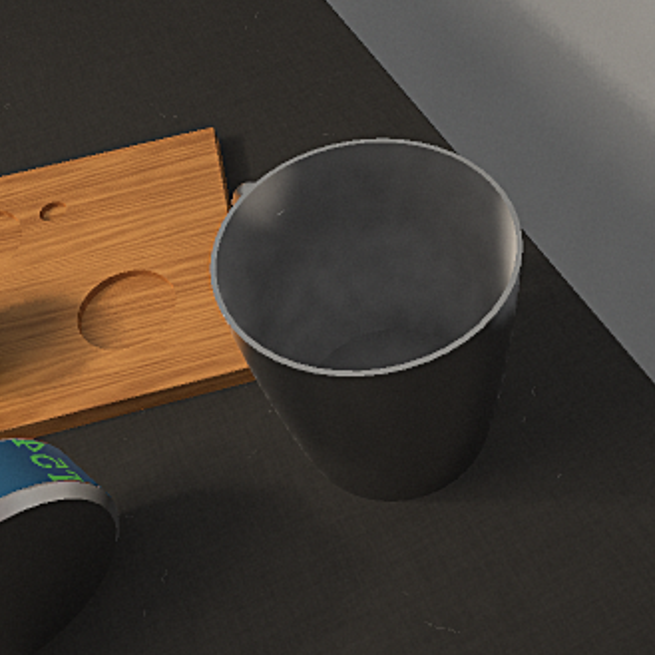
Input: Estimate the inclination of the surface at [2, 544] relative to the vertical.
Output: 0°
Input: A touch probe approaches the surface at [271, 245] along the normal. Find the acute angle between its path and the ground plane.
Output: 2°
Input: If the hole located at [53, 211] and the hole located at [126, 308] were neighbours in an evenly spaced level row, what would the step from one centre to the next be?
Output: 87 millimetres
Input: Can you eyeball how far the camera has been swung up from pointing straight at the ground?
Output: 37°
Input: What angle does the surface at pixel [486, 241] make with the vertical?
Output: 2°
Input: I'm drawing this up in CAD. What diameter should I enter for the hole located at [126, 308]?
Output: 48 millimetres
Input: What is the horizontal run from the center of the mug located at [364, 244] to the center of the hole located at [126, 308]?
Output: 139 millimetres
